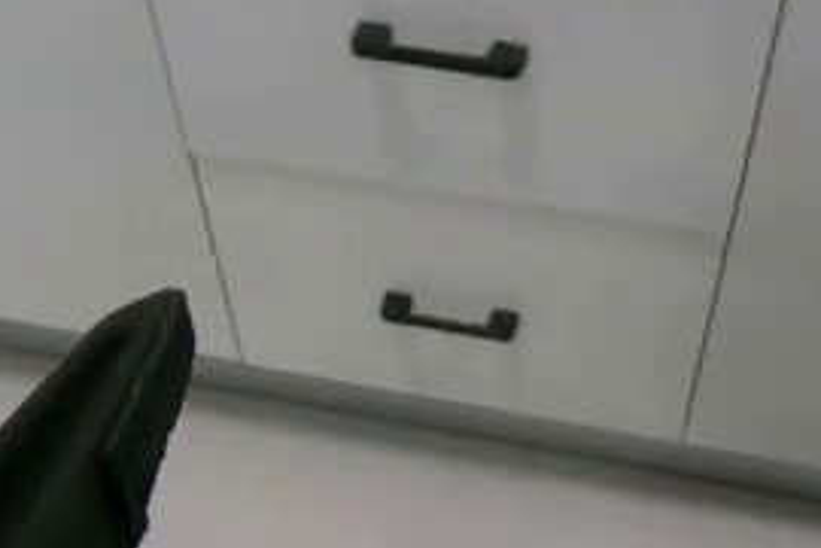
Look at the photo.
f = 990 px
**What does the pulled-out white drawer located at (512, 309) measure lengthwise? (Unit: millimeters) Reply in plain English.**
The object referred to as the pulled-out white drawer located at (512, 309) is roughly 356 mm long.

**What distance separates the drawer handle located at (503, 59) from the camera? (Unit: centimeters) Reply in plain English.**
Measured from the camera, the drawer handle located at (503, 59) is 54.7 cm away.

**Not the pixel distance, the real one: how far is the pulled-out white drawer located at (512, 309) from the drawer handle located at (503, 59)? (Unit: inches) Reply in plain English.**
A string stretched from the pulled-out white drawer located at (512, 309) to the drawer handle located at (503, 59) would measure 7.9 in.

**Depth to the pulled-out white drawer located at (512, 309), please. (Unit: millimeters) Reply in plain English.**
The z-distance from the camera to the pulled-out white drawer located at (512, 309) is 703 mm.

